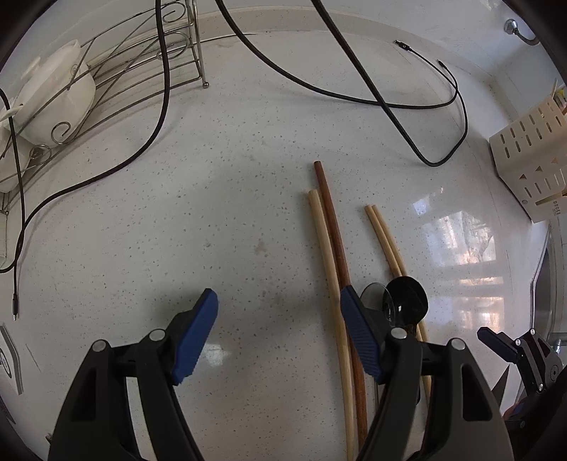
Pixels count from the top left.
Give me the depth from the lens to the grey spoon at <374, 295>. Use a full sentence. The camera is separated from the grey spoon at <374, 295> by 12.3 centimeters.
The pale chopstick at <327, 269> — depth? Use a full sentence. In this image, the depth of the pale chopstick at <327, 269> is roughly 13.2 centimeters.
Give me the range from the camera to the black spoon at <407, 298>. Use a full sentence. The distance between the lens and the black spoon at <407, 298> is 12.4 centimeters.
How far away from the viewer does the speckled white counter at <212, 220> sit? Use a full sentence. Seen from the camera, the speckled white counter at <212, 220> lies at a depth of 13.2 centimeters.
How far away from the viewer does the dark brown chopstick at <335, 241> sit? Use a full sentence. The depth of the dark brown chopstick at <335, 241> is 13.6 centimeters.
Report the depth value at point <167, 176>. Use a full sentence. Measured from the camera, point <167, 176> is 13.2 centimeters away.
